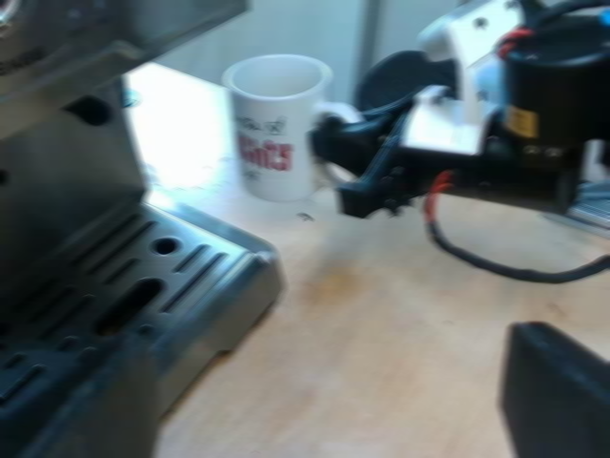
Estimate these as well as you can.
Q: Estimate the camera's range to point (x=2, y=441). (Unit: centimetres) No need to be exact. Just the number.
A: 8
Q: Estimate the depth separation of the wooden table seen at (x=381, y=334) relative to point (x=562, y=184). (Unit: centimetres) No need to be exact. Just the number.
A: 11
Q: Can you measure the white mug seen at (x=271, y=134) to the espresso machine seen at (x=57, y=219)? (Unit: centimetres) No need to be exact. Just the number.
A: 16
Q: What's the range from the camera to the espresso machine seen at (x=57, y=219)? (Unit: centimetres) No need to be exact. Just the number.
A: 40
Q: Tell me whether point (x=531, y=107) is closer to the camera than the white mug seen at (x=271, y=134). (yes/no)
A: Yes
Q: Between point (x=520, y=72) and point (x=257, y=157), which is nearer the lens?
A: point (x=520, y=72)
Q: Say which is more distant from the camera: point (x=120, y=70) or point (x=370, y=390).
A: point (x=370, y=390)
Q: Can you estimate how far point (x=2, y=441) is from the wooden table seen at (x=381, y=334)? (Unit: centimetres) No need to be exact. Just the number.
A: 38
